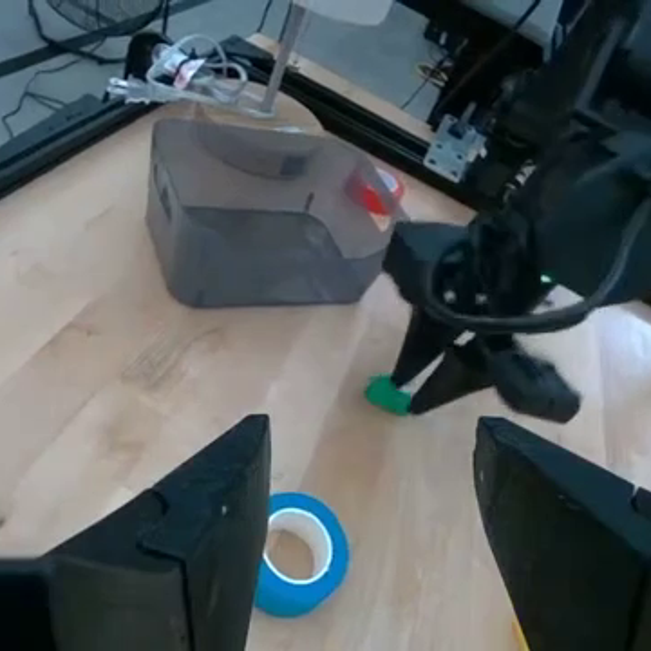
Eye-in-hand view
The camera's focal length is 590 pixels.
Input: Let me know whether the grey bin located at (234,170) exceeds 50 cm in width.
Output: No.
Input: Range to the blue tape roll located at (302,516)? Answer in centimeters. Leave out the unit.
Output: 33.6
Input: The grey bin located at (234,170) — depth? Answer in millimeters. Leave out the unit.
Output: 547
